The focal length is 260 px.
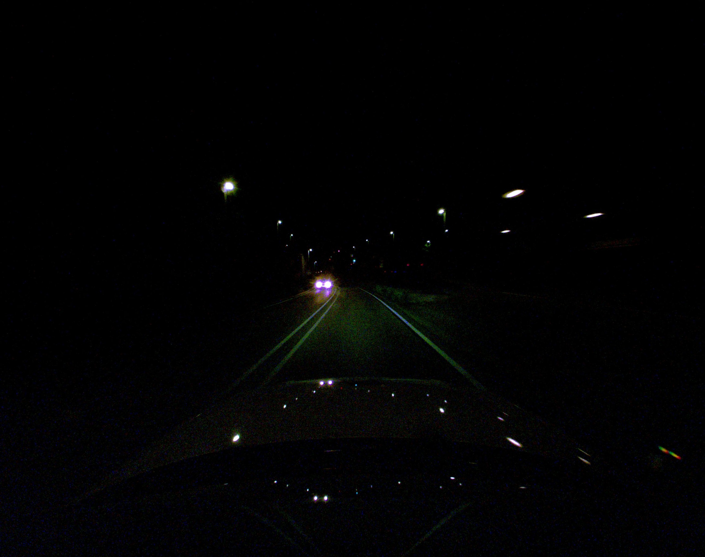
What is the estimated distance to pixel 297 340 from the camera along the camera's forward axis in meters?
6.61

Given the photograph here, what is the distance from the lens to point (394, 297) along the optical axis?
1699 centimetres

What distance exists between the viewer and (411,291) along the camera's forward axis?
48.1 feet

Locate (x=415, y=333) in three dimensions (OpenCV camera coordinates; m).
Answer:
(1.55, 1.50, 7.04)

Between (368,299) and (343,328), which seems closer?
(343,328)

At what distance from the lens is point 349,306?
14.0 meters

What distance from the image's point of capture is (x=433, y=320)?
8.17 m

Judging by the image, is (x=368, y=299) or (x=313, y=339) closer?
(x=313, y=339)

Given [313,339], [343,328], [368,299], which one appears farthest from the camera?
[368,299]

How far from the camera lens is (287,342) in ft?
20.7

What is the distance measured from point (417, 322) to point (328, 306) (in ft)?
21.5

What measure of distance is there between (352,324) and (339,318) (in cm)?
140

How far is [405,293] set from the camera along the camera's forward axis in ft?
50.1

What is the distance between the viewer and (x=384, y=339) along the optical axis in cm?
640

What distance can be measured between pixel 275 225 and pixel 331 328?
45.0 metres

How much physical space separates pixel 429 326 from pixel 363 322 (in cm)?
225

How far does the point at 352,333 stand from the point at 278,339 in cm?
197

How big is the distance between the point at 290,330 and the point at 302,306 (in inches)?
261

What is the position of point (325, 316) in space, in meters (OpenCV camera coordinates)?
(-1.27, 1.56, 10.53)

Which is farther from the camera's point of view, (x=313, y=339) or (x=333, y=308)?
(x=333, y=308)

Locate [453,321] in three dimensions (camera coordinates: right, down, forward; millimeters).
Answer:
(2820, 1305, 7752)

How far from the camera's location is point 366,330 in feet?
25.1

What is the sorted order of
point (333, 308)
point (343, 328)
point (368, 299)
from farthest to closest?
point (368, 299)
point (333, 308)
point (343, 328)
